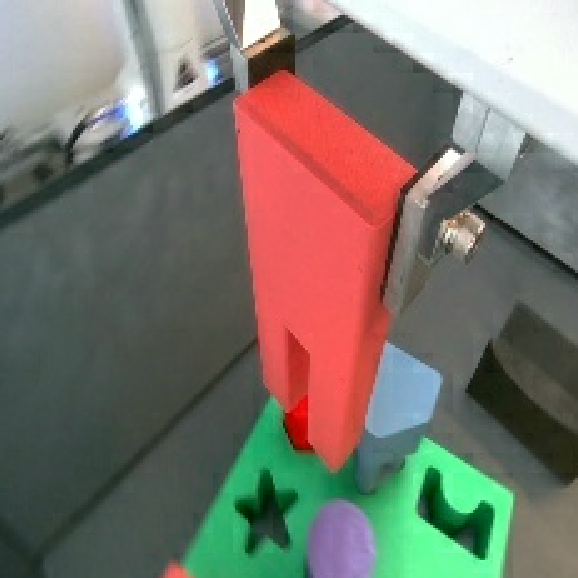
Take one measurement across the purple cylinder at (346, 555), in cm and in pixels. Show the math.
Physical size ~ 4.8 cm
Opposite edges: (306, 555), (374, 555)
Size in pixels = 374 - 306 = 68 px
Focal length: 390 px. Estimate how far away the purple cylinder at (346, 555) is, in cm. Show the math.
Distance = focal length * physical size / size in pixels = 390 * 4.8 / 68 = 27.5 cm
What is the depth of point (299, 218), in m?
0.139
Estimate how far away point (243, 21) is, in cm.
13.7
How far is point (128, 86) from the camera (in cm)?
61.6
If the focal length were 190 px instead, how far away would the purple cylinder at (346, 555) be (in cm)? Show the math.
Distance = focal length * physical size / size in pixels = 190 * 4.8 / 68 = 13.4 cm
